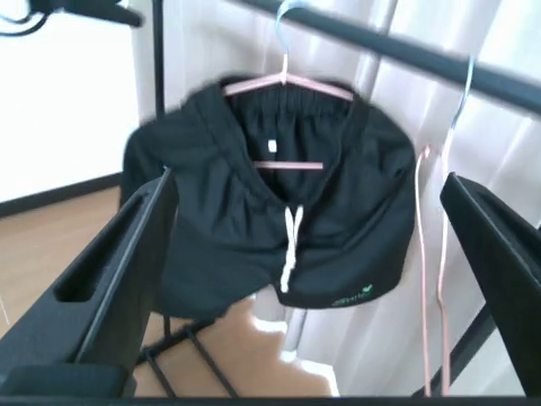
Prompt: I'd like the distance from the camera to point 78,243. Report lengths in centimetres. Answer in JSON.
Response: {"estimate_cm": 165.5}

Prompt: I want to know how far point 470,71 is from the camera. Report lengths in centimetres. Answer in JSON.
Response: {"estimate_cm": 31.6}

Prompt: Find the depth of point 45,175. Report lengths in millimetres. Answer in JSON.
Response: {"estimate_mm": 1796}

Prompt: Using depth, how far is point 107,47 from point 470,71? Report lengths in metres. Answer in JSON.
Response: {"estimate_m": 1.791}

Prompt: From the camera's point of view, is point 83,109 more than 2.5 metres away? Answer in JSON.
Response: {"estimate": false}

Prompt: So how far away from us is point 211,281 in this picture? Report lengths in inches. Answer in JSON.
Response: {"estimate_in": 26.3}

